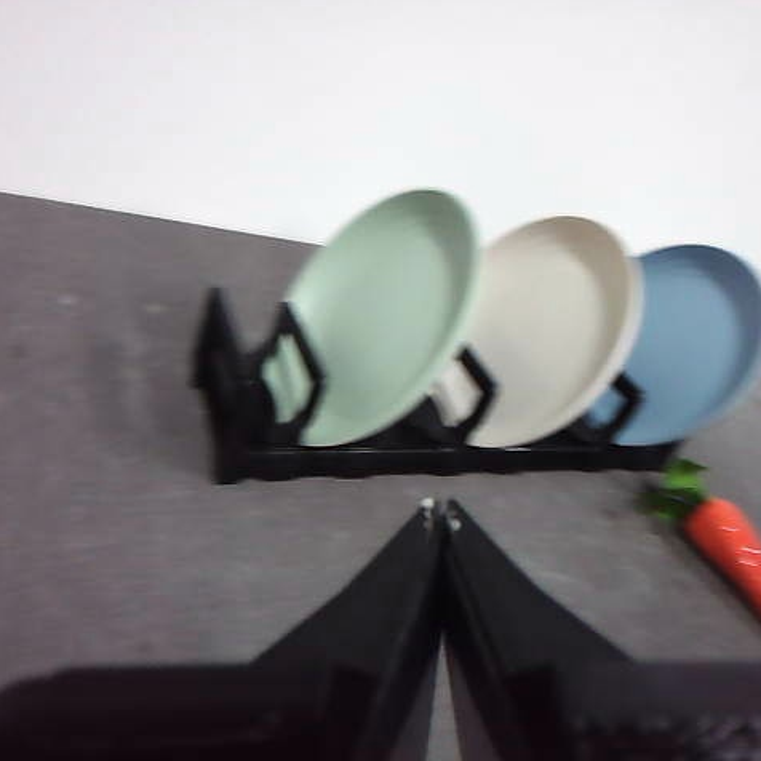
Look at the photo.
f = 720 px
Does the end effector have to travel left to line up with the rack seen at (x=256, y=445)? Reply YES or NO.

YES

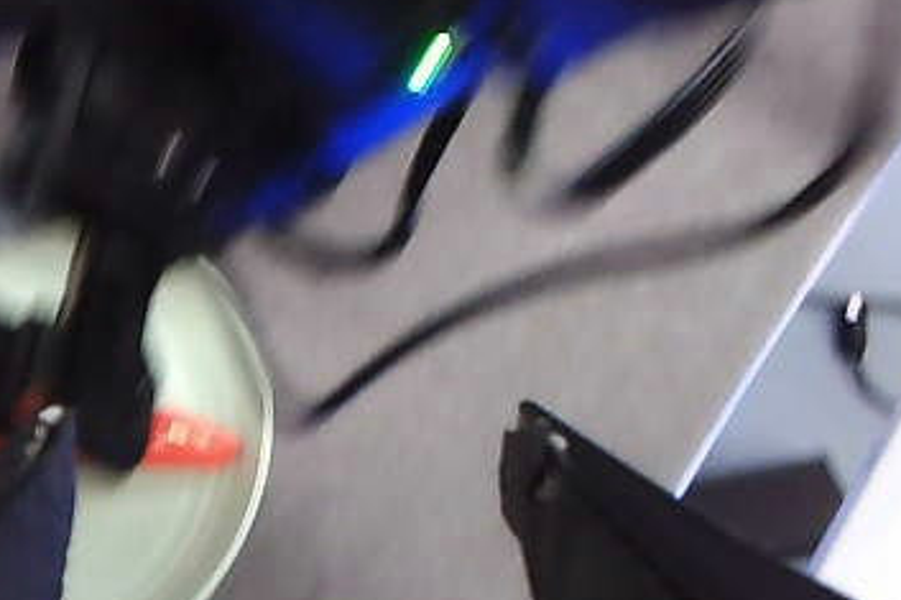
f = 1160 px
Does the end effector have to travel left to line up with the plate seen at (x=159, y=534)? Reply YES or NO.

YES

